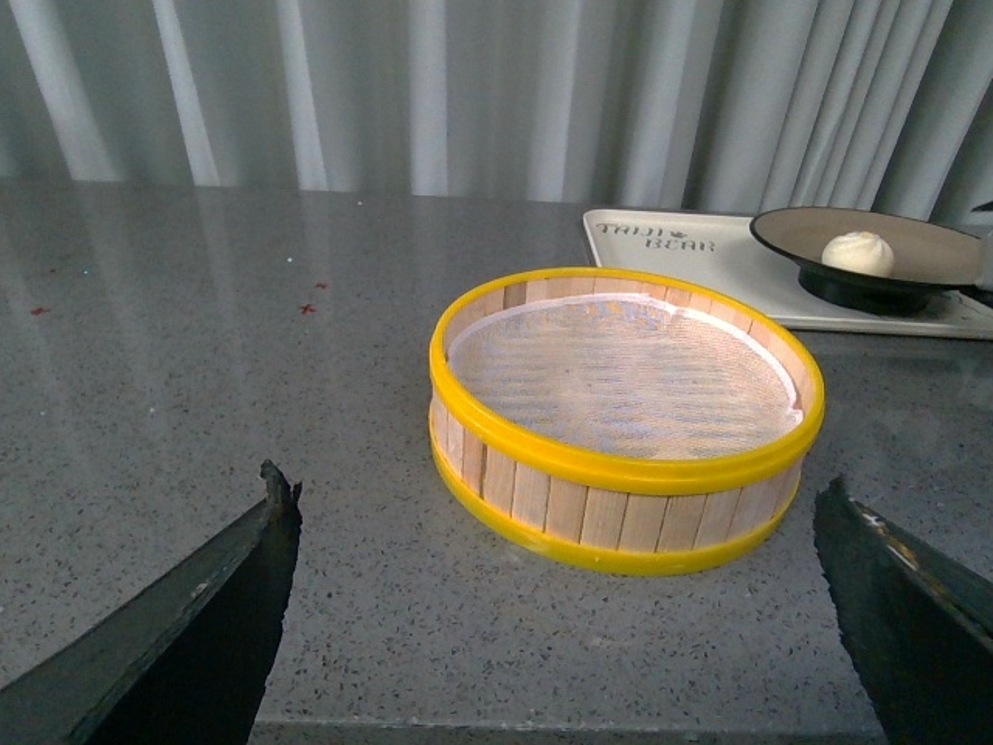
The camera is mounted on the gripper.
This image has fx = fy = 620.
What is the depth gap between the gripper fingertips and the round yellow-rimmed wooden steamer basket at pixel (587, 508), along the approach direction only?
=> Approximately 13.6 centimeters.
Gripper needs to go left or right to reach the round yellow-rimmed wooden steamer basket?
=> Looks like right.
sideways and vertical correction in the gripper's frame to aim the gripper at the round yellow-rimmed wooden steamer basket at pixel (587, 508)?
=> It's 3.3 centimeters to the right and 12.0 centimeters down.
